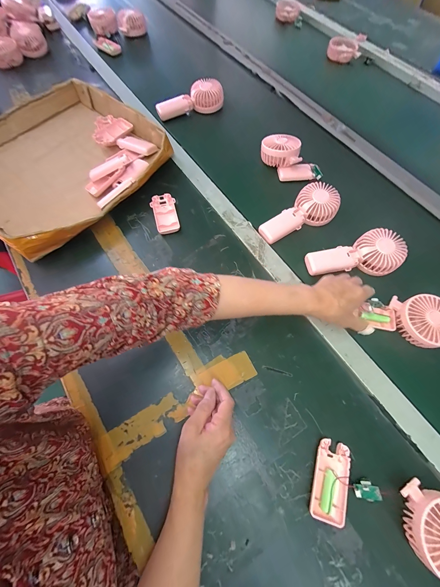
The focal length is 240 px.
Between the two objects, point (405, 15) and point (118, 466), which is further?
point (405, 15)

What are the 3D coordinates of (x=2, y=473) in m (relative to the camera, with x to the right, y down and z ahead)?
(-0.163, 0.135, 0.178)

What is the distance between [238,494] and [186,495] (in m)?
0.087

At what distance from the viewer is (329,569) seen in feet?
0.989

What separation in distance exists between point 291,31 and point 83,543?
1.528 meters

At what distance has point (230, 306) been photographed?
30.1 centimetres

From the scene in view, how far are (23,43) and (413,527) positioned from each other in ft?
4.619

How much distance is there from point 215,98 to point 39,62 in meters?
0.623

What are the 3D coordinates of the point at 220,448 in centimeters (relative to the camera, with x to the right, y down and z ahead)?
(0.1, 19.5, 29.9)

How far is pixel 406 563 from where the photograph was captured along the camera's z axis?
0.308 m

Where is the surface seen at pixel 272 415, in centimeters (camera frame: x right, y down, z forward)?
(8.2, 19.0, 36.8)

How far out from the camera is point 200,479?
291mm

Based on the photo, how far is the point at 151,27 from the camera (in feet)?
2.803

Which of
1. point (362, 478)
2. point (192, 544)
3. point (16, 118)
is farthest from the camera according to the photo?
point (16, 118)

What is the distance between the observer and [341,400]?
1.246 ft

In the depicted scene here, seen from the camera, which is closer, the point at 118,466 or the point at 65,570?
the point at 65,570

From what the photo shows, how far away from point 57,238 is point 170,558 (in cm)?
49.3

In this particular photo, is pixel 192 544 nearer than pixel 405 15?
Yes

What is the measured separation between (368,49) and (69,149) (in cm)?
105.9

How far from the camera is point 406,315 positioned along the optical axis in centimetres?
40.1

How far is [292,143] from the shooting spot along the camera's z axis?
0.543 m

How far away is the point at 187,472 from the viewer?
11.50 inches

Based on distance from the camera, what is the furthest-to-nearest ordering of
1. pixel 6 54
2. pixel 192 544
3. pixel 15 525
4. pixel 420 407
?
pixel 6 54
pixel 420 407
pixel 192 544
pixel 15 525
